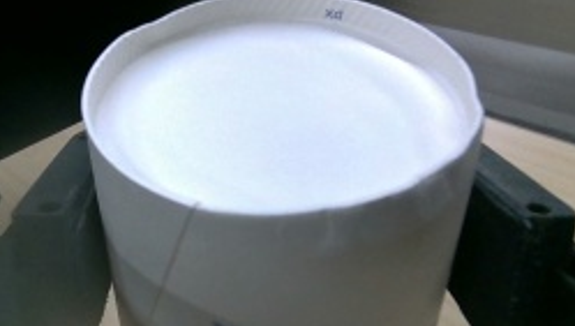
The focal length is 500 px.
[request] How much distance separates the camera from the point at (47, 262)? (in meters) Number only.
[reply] 0.068
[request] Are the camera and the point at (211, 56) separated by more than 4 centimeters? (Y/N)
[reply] Y
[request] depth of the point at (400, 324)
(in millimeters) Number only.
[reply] 73
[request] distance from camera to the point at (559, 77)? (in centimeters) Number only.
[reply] 159.8
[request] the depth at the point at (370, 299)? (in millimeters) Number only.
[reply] 66
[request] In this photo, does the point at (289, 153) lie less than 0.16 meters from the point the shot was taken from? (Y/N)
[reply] Y
